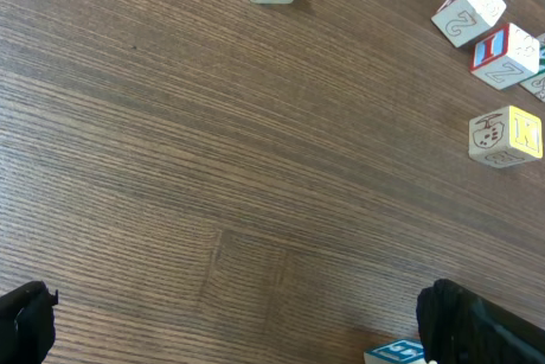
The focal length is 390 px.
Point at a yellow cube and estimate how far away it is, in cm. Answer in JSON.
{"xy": [505, 131], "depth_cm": 24.9}
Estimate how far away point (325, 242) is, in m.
0.214
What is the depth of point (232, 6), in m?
0.230
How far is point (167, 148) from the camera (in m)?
0.196
